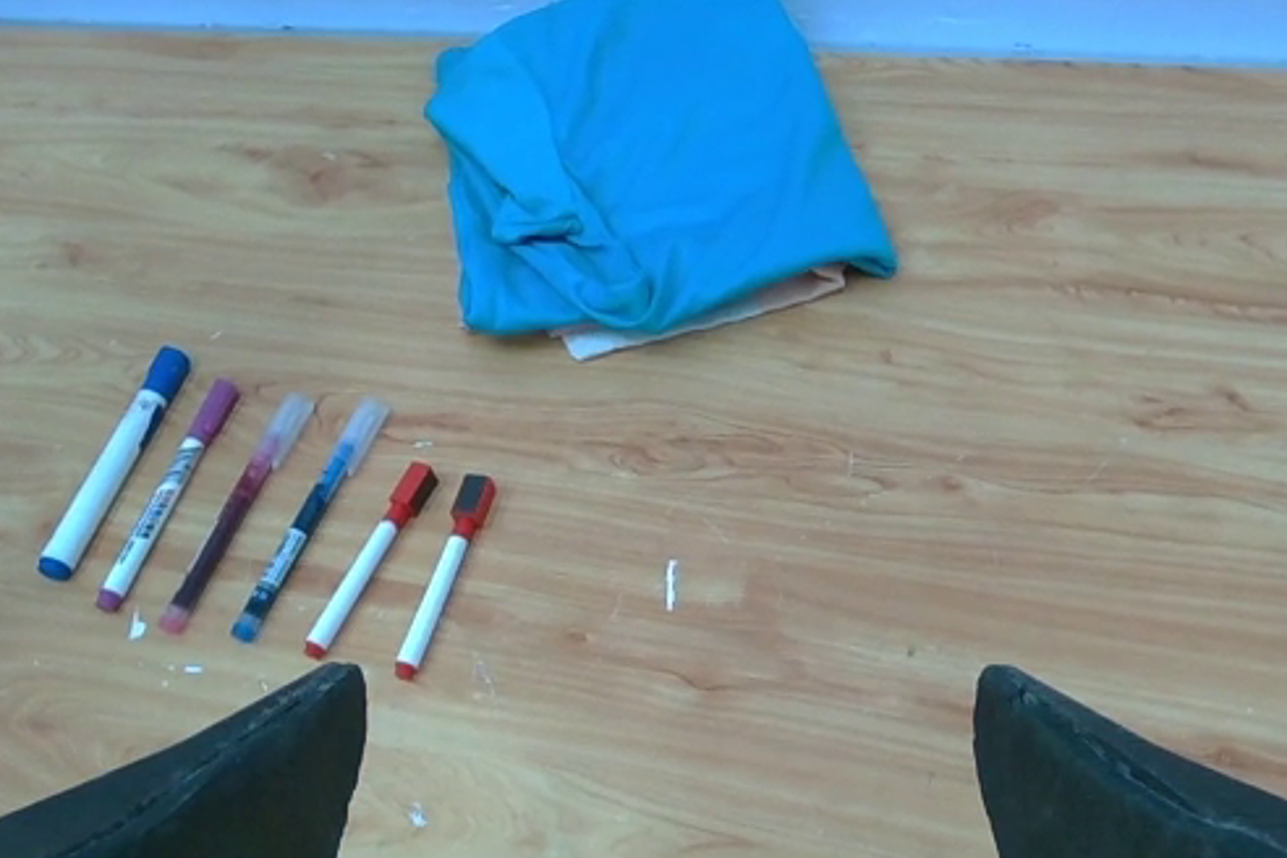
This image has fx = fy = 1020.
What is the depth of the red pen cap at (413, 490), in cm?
47.3
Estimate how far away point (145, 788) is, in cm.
9.7
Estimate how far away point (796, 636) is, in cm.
43.3
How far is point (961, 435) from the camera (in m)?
0.480
